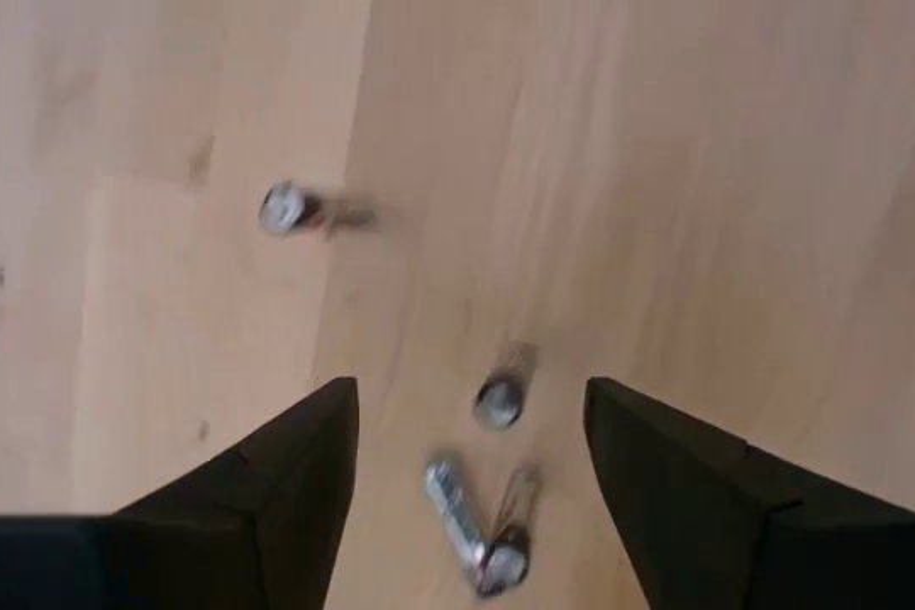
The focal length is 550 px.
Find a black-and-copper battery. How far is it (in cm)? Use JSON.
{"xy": [504, 390], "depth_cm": 15.7}
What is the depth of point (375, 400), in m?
0.17
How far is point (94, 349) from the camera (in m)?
0.19
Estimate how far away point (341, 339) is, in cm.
16.8
